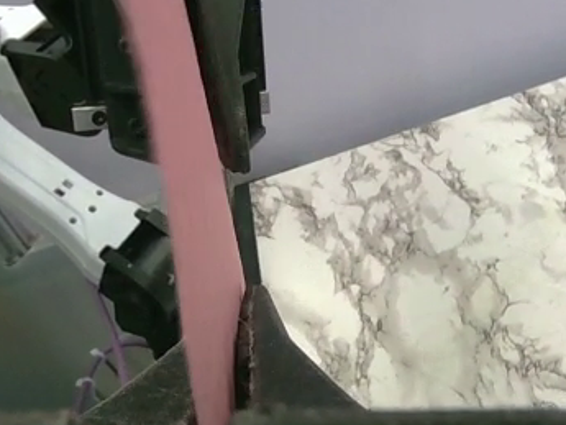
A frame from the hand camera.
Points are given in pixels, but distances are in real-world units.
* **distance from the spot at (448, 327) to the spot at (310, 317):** 127 mm
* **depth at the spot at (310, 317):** 602 mm
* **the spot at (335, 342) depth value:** 571 mm
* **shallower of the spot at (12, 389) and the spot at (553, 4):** the spot at (12, 389)
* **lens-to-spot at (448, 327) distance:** 545 mm
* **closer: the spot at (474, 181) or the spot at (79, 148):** the spot at (474, 181)
